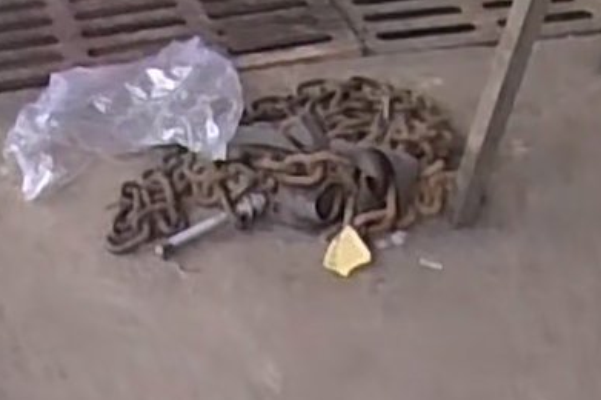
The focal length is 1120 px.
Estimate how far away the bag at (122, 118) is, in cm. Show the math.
Edges: (4, 144), (243, 90)
Physical span ≈ 30.6 cm
Apparent span = √((243 − 4)² + (144 − 90)²) = 245 px
Distance = focal length × physical span ÷ apparent span = 1120 × 30.6 ÷ 245 = 139.9 cm
